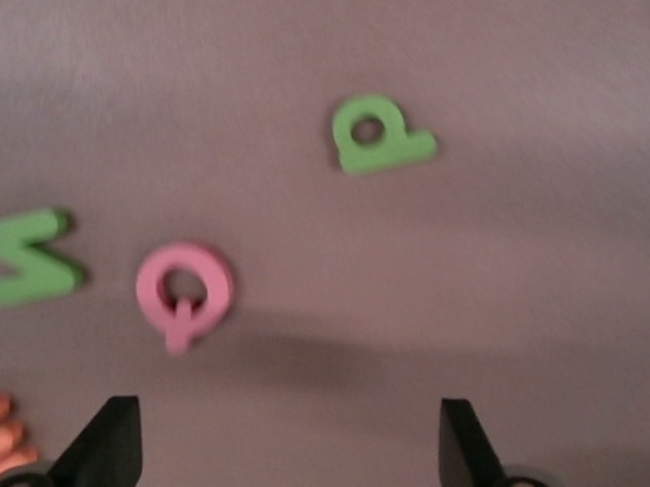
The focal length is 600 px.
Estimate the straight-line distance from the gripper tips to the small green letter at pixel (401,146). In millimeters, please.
98
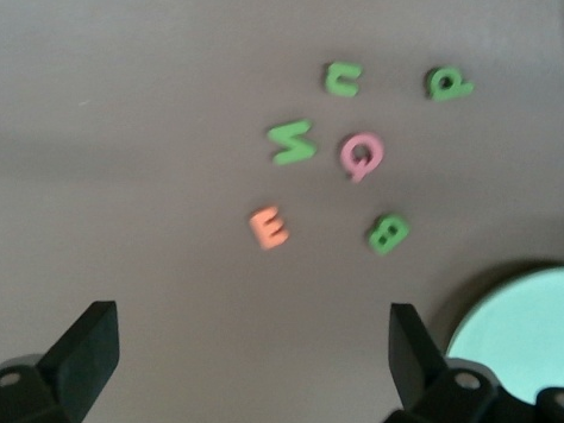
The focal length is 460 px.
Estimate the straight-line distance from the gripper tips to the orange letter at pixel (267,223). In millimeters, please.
216
